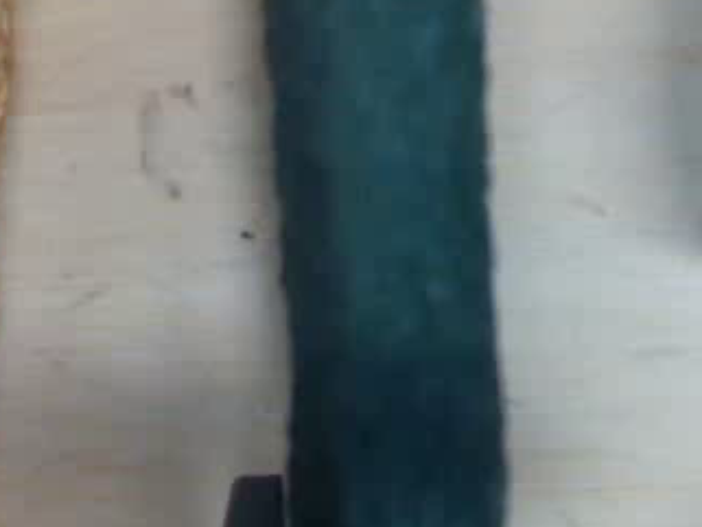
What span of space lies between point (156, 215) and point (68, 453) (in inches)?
1.80

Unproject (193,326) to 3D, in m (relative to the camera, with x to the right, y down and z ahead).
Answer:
(-0.028, 0.011, 0.235)

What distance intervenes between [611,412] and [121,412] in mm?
85

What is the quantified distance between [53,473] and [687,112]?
12.8 cm

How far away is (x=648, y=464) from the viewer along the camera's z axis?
21.9 centimetres

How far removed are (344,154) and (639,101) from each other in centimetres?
6.8

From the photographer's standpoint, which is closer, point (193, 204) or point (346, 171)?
point (346, 171)

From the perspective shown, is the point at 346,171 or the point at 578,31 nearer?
the point at 346,171

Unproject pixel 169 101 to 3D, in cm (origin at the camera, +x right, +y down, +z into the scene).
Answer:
(-3.3, -3.0, 24.7)

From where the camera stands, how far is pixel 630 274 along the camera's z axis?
227 mm

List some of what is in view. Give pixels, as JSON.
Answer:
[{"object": "cucumber", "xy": [390, 274]}]

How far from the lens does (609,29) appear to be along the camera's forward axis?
0.24 m

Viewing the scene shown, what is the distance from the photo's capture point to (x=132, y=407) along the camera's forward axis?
0.23 meters

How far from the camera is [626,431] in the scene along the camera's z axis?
0.724 ft

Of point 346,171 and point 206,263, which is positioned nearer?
point 346,171

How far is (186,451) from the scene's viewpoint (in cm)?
22.9

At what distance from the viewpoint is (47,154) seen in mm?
247

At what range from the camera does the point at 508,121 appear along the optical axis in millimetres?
237
